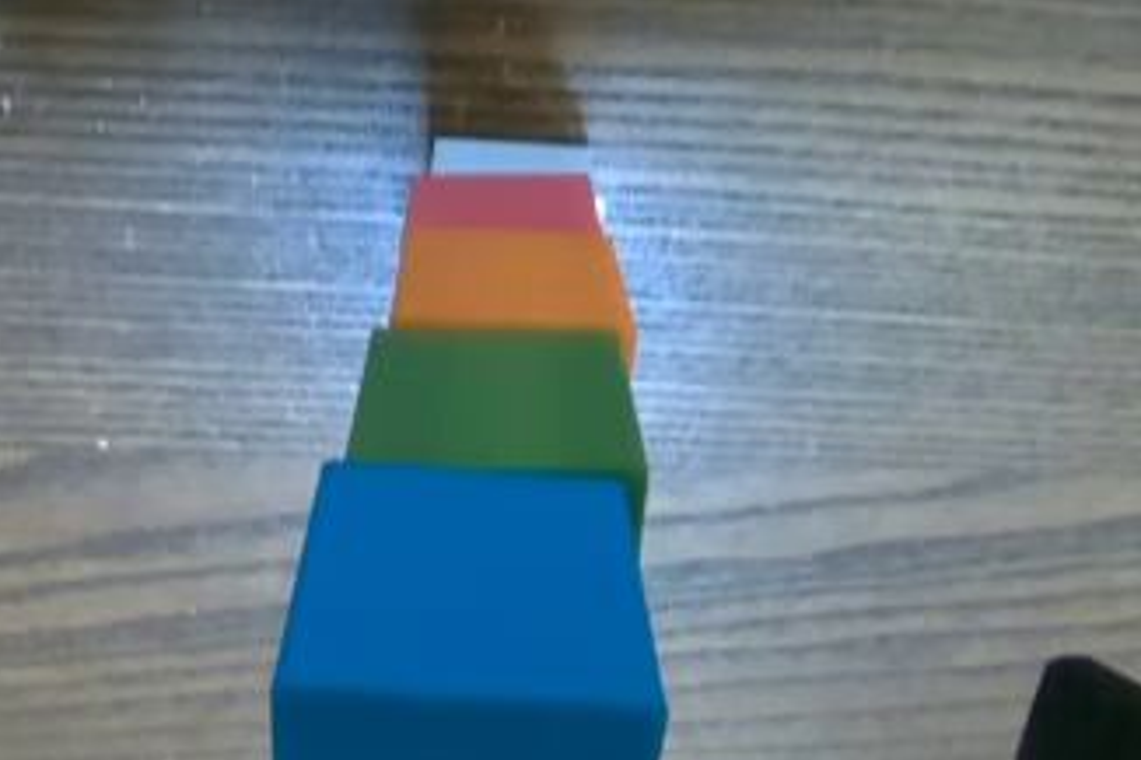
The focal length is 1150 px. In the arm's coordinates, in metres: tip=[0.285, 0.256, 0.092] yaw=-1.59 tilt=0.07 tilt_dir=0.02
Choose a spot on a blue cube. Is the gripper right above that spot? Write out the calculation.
Blue cube: pixel (474, 695)
Going straight down, the gripper lands at: (474, 707)
Gap right in the image ≈ 0.000 m
Gap up in the image ≈ 0.010 m
Image right, in the arm's axes = (cos(yaw), sin(yaw)) = (cos(-1.59), sin(-1.59)) = (-0.019, -1.000)
Image up, in the arm's axes = (-sin(yaw), cos(yaw)) = (1.000, -0.019)
Move = gap right * image right + gap up * image up = 0.000 * (-0.019, -1.000) + 0.010 * (1.000, -0.019) = (0.010, 0.000) m
Goal = tip + move = (0.285, 0.256) + (0.010, 0.000) = (0.295, 0.256) m
Length of the move = sqrt(0.010^2 + 0.000^2) = 0.010 m
Lined up (within 0.02 m)? 0.010 < 0.02, so yes
